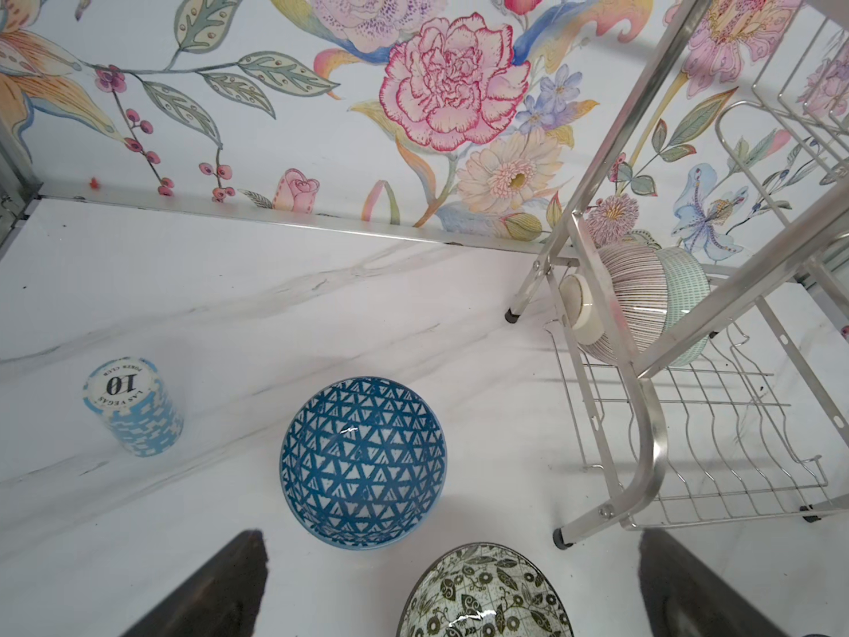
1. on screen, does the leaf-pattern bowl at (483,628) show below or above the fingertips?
below
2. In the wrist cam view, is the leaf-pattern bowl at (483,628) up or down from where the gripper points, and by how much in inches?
down: 8.5 inches
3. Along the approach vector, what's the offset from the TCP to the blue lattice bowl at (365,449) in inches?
7.4 inches
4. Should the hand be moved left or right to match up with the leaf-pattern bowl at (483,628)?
right
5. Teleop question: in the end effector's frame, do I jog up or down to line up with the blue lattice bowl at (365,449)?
down
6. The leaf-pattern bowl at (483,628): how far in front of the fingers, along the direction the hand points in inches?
3.8 inches
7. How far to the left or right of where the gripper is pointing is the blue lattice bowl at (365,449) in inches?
left: 2.8 inches
